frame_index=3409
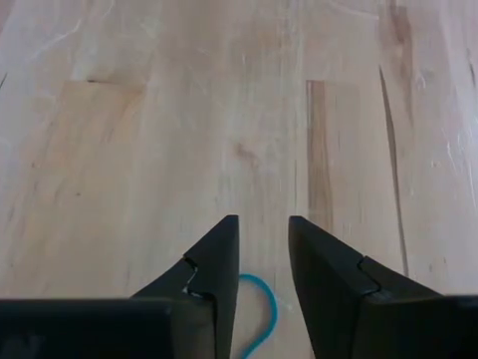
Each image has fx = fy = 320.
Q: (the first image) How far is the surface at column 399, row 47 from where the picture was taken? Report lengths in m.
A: 0.194 metres
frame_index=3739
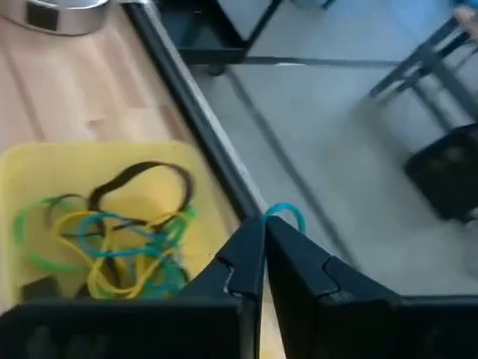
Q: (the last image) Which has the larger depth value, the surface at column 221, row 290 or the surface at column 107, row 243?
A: The surface at column 107, row 243
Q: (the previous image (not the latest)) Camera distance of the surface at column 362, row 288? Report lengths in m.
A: 0.061 metres
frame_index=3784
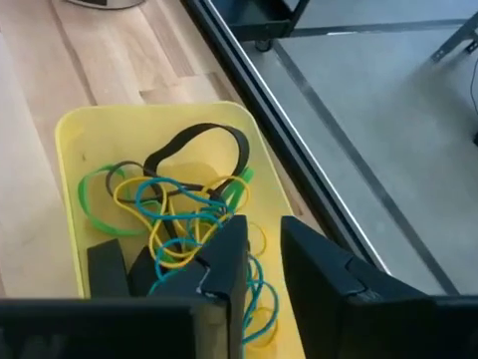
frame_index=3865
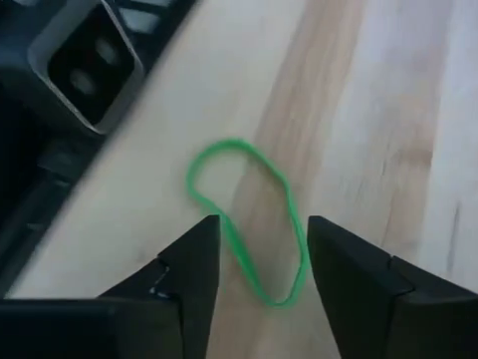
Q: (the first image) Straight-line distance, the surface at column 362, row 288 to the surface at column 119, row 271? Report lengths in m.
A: 0.112 metres
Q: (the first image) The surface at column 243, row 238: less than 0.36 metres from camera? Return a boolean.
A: True
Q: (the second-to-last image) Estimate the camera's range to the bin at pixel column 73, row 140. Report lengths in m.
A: 0.191 metres
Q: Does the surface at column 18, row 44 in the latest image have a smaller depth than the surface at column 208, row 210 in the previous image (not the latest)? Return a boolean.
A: True
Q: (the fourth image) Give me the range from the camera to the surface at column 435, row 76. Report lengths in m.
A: 0.158 metres
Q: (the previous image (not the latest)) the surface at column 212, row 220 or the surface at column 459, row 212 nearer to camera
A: The surface at column 212, row 220
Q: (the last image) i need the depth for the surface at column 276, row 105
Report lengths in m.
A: 0.159 metres
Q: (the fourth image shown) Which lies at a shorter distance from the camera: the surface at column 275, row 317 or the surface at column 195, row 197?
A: The surface at column 275, row 317
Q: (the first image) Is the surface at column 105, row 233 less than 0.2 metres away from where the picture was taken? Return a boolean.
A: True
